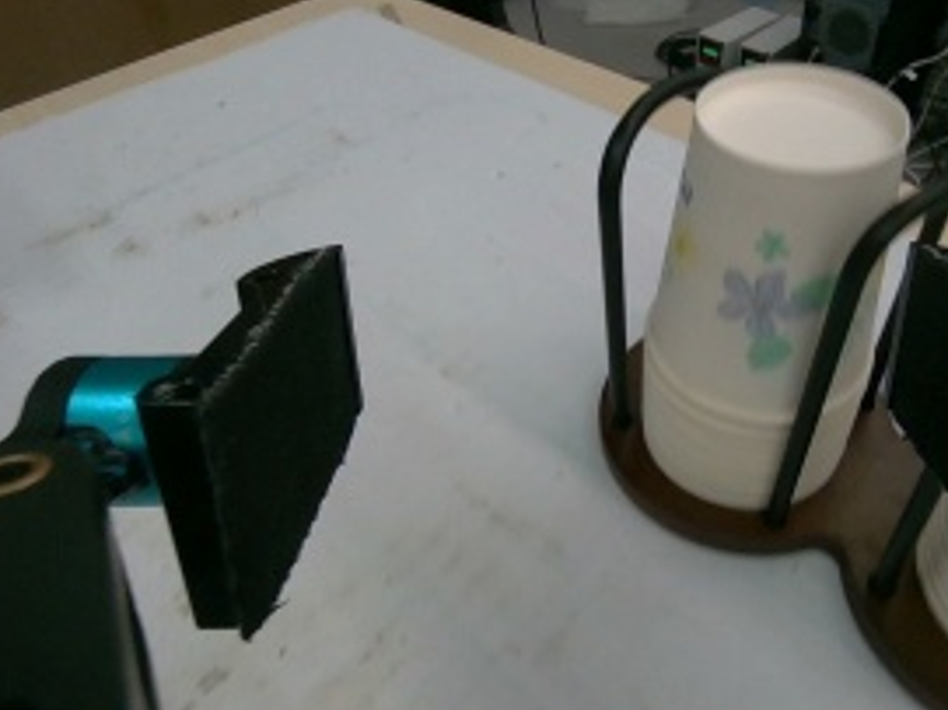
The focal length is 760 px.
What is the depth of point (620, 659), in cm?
23.0
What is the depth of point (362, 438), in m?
0.294
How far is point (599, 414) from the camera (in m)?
0.291
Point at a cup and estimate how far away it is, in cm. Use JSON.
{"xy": [795, 145], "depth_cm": 18.6}
